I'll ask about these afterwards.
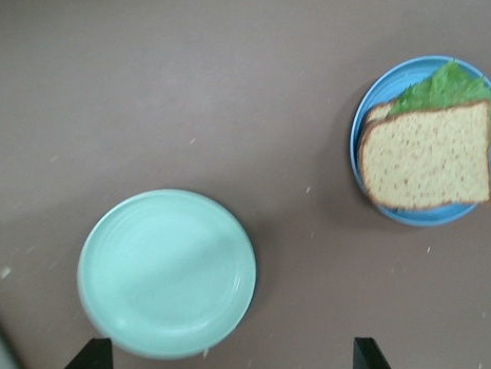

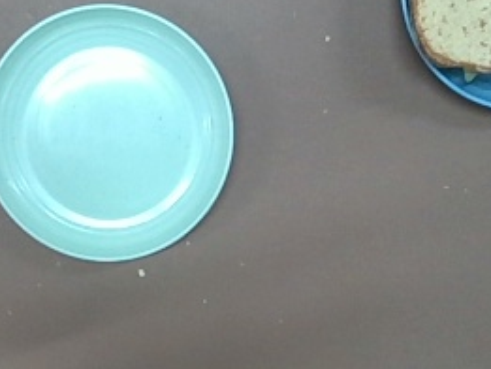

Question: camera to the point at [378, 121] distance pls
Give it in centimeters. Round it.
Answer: 61

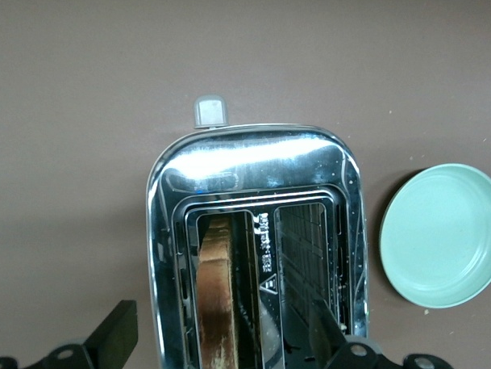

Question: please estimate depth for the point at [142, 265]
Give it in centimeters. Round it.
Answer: 37

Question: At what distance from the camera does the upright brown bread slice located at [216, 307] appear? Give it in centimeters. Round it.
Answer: 16

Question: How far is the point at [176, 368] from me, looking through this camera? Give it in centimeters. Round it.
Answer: 20

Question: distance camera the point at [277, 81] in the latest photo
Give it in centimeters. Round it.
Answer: 39

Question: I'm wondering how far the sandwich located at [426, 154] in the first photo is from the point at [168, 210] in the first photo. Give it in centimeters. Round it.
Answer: 30

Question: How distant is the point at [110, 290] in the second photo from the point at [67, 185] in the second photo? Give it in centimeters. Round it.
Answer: 10

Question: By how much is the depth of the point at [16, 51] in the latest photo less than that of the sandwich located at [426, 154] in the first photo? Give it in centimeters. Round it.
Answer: 10

